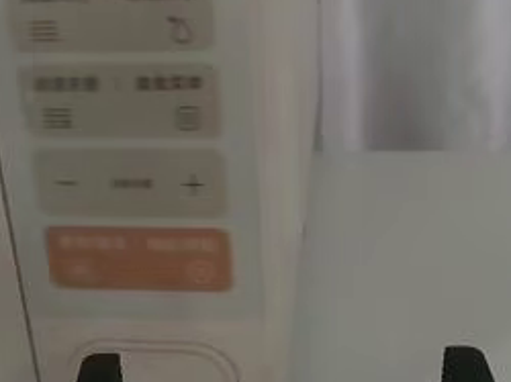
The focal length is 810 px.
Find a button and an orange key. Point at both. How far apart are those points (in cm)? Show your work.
Button: at (158, 376), depth ≈ 27.0 cm
Orange key: at (137, 260), depth ≈ 25.2 cm
Gap in the image plane ≈ 4.3 cm
Depth gap = 27.0 - 25.2 = 1.8 cm
Distance = √(gap in the image plane² + depth gap²) = √(4.3² + 1.8²) = 4.7 cm
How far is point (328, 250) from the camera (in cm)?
41.5
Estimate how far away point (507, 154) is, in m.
0.507
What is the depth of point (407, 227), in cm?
43.2
